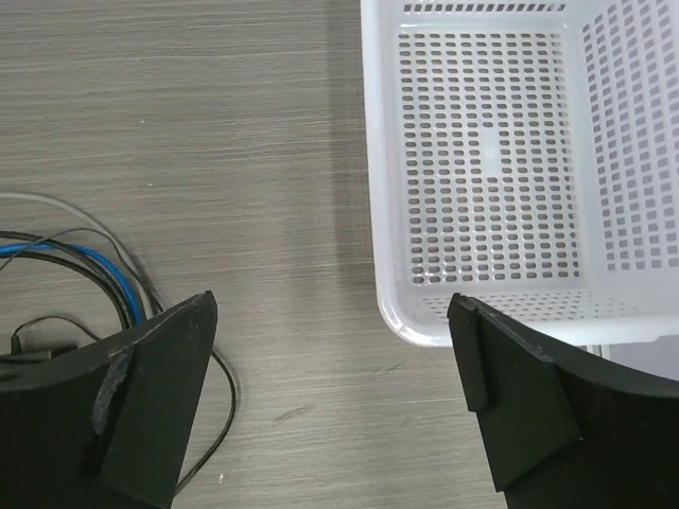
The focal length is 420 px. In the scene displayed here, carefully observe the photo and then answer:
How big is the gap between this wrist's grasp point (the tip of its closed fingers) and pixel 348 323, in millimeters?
248

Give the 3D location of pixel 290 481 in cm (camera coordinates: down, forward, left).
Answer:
(20.8, 37.7, 4.6)

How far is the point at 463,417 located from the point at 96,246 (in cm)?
38.2

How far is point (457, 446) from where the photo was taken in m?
0.386

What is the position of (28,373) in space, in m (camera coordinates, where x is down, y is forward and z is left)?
(0.022, 0.077, 0.058)

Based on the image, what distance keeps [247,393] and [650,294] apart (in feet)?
1.178

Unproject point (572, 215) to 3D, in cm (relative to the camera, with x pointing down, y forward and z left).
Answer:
(-3.8, 41.4, -23.2)

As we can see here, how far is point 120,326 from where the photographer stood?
15.12 inches

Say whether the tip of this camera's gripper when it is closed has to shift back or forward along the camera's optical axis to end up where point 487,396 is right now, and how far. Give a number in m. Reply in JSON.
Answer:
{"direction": "back", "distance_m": 0.031}

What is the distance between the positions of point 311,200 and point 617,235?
11.35 inches

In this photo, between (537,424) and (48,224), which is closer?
(537,424)

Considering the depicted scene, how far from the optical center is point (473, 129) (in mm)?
414

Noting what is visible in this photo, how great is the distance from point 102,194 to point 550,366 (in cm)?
42.1

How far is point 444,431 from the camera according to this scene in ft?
1.270

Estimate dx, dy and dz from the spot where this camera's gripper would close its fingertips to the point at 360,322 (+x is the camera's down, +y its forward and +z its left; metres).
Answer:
(0.047, 0.244, -0.021)

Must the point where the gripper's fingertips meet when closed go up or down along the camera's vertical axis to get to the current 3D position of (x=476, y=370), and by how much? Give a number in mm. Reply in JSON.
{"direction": "down", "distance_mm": 18}

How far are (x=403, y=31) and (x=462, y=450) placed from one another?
1.363ft

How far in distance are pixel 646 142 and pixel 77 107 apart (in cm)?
52.5

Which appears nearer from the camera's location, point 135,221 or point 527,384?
point 527,384

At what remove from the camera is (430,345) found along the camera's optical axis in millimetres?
290

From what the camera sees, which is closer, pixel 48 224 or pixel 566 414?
pixel 566 414

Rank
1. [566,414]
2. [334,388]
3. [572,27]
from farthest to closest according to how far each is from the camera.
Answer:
[572,27] → [334,388] → [566,414]

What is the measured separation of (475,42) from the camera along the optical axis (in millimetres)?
424

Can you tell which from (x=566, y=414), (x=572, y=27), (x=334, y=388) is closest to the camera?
(x=566, y=414)

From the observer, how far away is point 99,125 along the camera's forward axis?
0.402m

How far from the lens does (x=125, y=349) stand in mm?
91

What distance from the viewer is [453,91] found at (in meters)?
0.417
